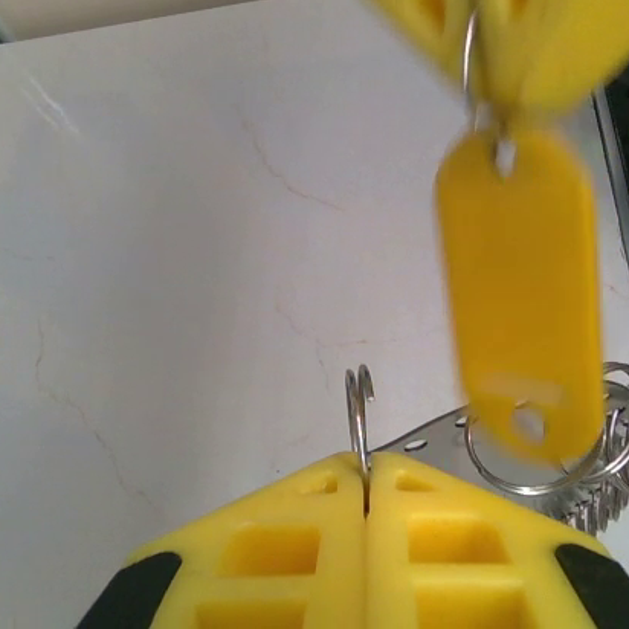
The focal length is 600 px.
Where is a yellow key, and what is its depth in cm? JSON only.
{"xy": [519, 278], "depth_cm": 7.6}
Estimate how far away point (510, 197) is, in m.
0.075
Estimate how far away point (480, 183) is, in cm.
7.7
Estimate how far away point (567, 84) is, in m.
0.073
